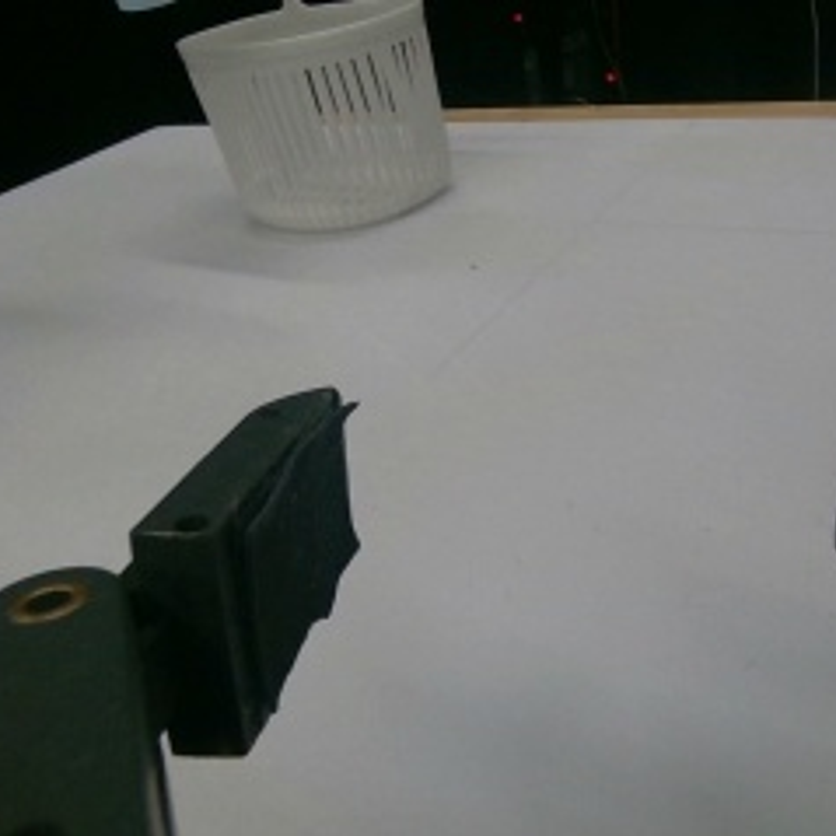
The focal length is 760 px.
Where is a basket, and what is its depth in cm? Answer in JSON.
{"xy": [320, 113], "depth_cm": 35.4}
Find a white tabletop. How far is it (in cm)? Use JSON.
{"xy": [634, 316], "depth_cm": 28.0}
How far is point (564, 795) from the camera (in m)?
0.144
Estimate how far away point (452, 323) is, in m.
0.296
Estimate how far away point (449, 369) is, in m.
0.270
